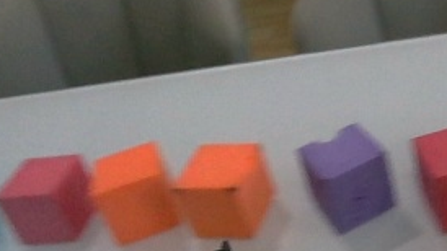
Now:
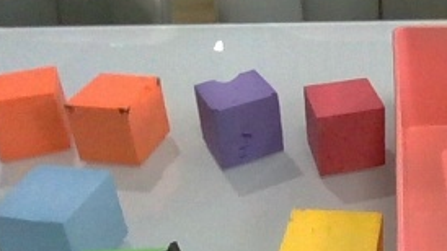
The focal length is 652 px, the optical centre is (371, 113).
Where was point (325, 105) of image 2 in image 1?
[439, 162]
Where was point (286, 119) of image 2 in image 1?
[395, 171]
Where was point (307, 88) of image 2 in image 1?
[416, 141]
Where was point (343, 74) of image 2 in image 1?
[443, 103]
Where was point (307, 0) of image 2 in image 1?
[384, 14]
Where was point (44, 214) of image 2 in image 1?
out of view
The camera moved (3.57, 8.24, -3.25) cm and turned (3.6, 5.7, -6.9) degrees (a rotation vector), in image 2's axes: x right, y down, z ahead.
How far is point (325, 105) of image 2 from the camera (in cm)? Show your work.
Match in image 1: (439, 162)
Lens distortion: small
With the camera's turn undone = (439, 162) rotated by (-3.6, -5.7, 6.9) degrees = (365, 207)
Shift in y = 207 − 105 = 102 px
Pixels from centre = 207 − 113 = 94 px
Depth = (focal length × move down − pixels from centre × move ahead) / shift = (652 × 8.24 − 94 × (-3.25)) / 102 = (5372.48 − (-305.5)) / 102 = 5677.98 / 102 = 55.7 cm
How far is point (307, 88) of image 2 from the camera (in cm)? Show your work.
Match in image 1: (416, 141)
Lens distortion: small
With the camera's turn undone = (416, 141) rotated by (-3.6, -5.7, 6.9) degrees = (345, 183)
Shift in y = 183 − 88 = 95 px
Pixels from centre = 183 − 113 = 70 px
Depth = (focal length × move down − pixels from centre × move ahead) / shift = (652 × 8.24 − 70 × (-3.25)) / 95 = (5372.48 − (-227.5)) / 95 = 5599.98 / 95 = 58.9 cm
